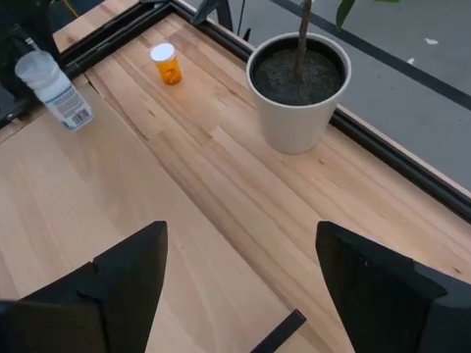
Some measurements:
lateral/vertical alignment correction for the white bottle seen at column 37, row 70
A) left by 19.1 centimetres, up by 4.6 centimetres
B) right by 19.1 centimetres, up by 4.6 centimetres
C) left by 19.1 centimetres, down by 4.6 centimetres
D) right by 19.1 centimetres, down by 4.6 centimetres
A)
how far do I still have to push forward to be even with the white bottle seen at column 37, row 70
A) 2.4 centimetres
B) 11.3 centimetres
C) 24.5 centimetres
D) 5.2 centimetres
C)
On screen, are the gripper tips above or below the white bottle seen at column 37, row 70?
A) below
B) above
A)
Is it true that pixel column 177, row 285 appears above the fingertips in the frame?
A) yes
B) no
B)
